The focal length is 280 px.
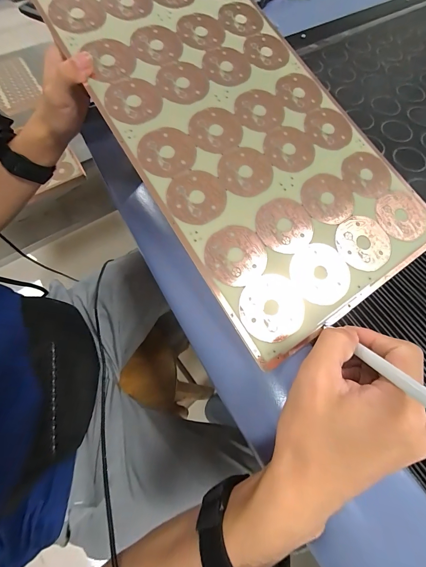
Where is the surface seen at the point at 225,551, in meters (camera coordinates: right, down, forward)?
(0.009, 0.164, 0.204)

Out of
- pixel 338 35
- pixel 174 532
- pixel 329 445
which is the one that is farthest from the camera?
pixel 338 35

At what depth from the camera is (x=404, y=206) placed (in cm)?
27.8

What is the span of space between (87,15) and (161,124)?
15.5cm

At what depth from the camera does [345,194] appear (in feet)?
0.91

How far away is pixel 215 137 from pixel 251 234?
0.11 m

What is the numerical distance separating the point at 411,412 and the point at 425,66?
1.685 ft

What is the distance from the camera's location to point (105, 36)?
27.1 cm

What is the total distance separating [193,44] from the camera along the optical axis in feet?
0.93

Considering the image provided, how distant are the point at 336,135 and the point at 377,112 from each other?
128mm

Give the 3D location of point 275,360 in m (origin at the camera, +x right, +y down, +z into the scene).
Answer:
(0.054, 0.062, 0.248)

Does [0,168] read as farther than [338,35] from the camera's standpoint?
No

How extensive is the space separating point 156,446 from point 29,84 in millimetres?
1027

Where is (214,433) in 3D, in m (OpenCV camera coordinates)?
(0.005, 0.222, 0.470)

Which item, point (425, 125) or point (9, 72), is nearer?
point (425, 125)

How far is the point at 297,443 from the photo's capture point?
188mm

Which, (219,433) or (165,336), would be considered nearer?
(219,433)

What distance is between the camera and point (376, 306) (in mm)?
261

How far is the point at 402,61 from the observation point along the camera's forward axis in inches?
14.97

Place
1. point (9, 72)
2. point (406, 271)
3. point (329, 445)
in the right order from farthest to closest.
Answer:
point (9, 72) > point (406, 271) > point (329, 445)

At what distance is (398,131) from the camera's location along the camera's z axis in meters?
0.33

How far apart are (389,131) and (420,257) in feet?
0.62

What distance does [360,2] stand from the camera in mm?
437
